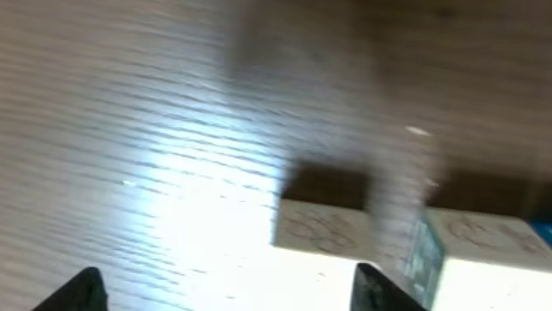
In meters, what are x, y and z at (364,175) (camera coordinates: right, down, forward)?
(0.028, 0.006, 0.152)

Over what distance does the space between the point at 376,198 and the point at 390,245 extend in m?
0.018

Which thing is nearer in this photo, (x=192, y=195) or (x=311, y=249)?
(x=311, y=249)

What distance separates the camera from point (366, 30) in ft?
0.445

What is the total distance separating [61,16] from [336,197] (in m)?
0.107

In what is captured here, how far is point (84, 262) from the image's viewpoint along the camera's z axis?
0.171 metres

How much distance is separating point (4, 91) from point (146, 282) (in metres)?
0.087

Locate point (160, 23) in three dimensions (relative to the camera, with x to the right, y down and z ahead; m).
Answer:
(-0.036, -0.041, 0.138)

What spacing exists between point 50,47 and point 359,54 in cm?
9.9

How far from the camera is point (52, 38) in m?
0.141

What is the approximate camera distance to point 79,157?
0.155 metres

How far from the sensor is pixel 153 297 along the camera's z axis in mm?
174

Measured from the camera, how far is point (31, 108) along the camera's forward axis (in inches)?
5.89

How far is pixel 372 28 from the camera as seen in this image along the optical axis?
0.135 m

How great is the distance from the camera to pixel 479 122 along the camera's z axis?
0.471ft

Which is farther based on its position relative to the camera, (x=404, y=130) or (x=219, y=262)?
(x=219, y=262)

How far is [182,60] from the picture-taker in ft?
0.463

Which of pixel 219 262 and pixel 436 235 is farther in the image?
pixel 219 262

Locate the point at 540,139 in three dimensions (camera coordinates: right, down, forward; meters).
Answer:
(0.077, -0.005, 0.144)

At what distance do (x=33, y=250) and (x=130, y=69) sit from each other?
0.085 metres

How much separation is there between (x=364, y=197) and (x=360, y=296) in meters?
0.063
